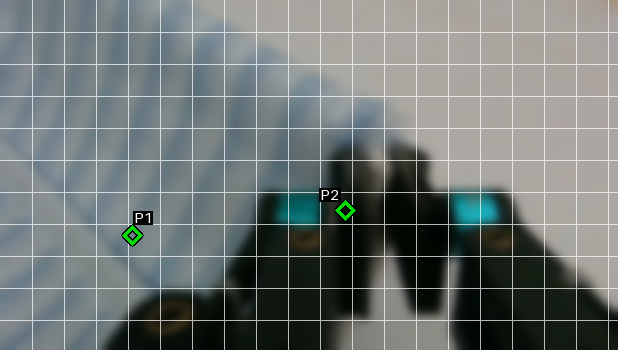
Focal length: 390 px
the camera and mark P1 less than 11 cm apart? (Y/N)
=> N
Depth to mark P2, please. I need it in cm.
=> 7.6 cm
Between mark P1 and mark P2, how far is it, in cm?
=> 10.2 cm
